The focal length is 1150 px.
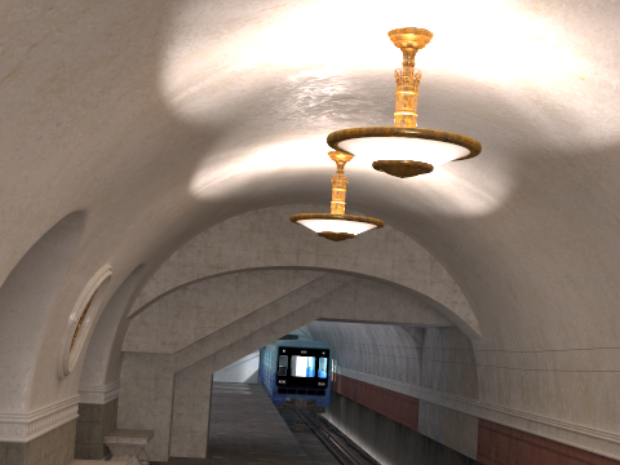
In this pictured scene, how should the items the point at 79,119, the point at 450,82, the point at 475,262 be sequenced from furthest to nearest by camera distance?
the point at 475,262, the point at 450,82, the point at 79,119

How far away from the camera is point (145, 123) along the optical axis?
789 centimetres

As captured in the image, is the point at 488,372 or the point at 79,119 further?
the point at 488,372

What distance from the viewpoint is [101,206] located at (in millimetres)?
9266

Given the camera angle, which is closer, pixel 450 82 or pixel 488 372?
pixel 450 82

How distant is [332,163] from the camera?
1304 centimetres

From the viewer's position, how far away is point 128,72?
646cm

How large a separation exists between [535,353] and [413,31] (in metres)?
7.66

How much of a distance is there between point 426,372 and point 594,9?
55.7 feet

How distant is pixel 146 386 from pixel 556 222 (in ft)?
30.0

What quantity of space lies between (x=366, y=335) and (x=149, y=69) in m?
25.5

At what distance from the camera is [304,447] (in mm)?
34646

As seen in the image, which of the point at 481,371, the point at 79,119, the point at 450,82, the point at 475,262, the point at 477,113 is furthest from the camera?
the point at 481,371

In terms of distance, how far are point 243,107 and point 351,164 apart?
405 centimetres

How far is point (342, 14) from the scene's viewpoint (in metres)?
7.01

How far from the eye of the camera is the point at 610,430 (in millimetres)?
11482

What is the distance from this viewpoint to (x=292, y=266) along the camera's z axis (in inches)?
672

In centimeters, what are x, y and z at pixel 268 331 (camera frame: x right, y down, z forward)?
(-69, 165, 1923)

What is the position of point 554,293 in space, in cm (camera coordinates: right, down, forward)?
(270, 68, 1245)

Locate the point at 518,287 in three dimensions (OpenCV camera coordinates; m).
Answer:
(2.54, 0.67, 13.78)

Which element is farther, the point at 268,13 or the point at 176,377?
the point at 176,377

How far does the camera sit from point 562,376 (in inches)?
516

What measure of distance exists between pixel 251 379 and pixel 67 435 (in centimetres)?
4204
